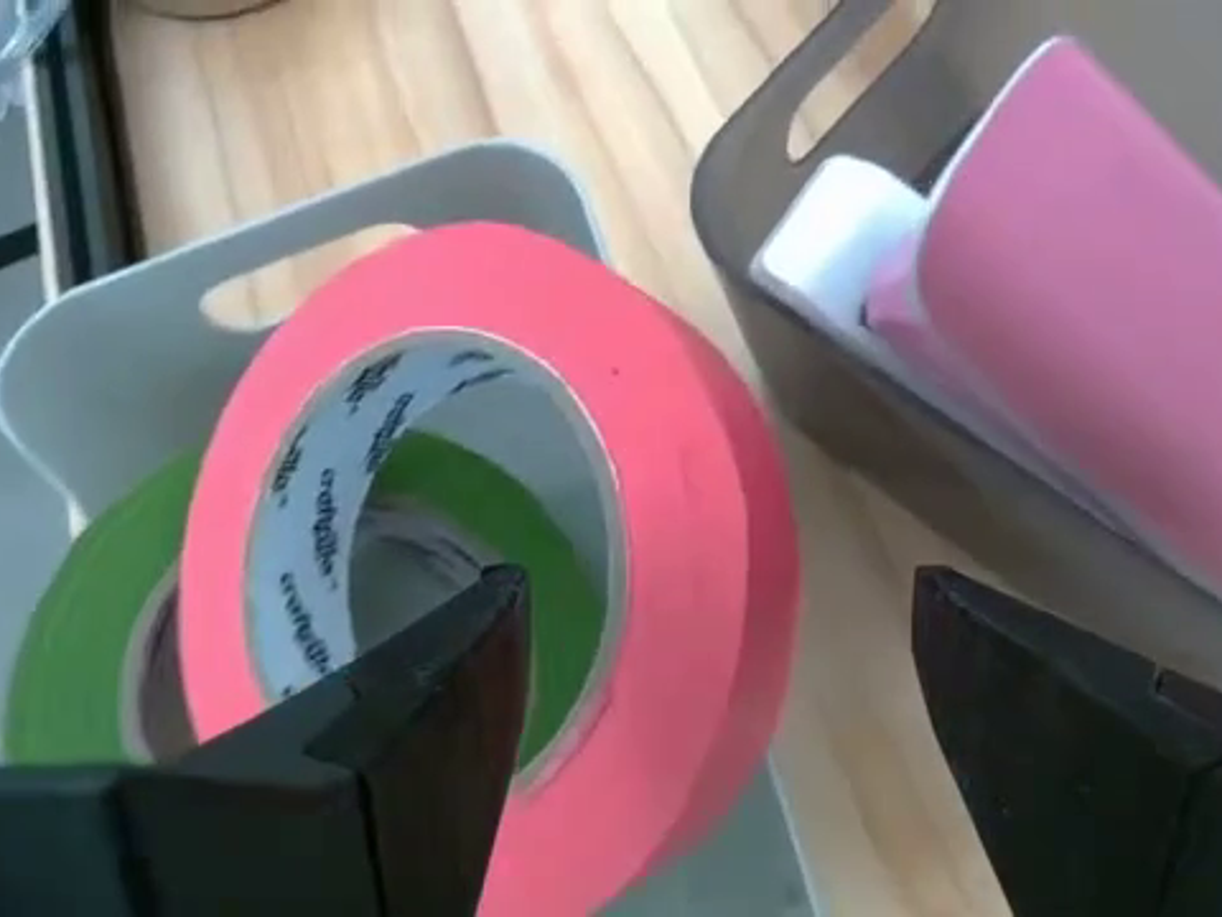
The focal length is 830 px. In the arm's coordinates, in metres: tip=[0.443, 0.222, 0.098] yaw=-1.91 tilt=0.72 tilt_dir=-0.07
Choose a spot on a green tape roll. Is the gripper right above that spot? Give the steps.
Green tape roll: at (72, 671)
Going straight down, the gripper lands at: (729, 611)
Error right in the image ≈ -0.132 m
Error up in the image ≈ -0.003 m
Image right, in the arm's axes = (cos(yaw), sin(yaw)) = (cos(-1.91), sin(-1.91)) = (-0.333, -0.943)
Image up, in the arm's axes = (-sin(yaw), cos(yaw)) = (0.943, -0.333)
Move = error right · image right + error up · image up = -0.132 · (-0.333, -0.943) + (-0.003) · (0.943, -0.333) = (0.041, 0.125) m
New position = tip + move = (0.443, 0.222) + (0.041, 0.125) = (0.484, 0.347) m
Length of the move = √(0.041² + 0.125²) = 0.132 m
Lined up (within 0.02 m)? 0.132 ≥ 0.02, so no
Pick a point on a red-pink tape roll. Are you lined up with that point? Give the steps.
Red-pink tape roll: at (474, 306)
Going straight down, the gripper lands at: (729, 611)
Error right in the image ≈ -0.040 m
Error up in the image ≈ 0.051 m
Image right, in the arm's axes = (cos(yaw), sin(yaw)) = (cos(-1.91), sin(-1.91)) = (-0.333, -0.943)
Image up, in the arm's axes = (-sin(yaw), cos(yaw)) = (0.943, -0.333)
Move = error right · image right + error up · image up = -0.040 · (-0.333, -0.943) + 0.051 · (0.943, -0.333) = (0.061, 0.021) m
New position = tip + move = (0.443, 0.222) + (0.061, 0.021) = (0.504, 0.243) m
Length of the move = √(0.061² + 0.021²) = 0.065 m
Lined up (within 0.02 m)? 0.065 ≥ 0.02, so no
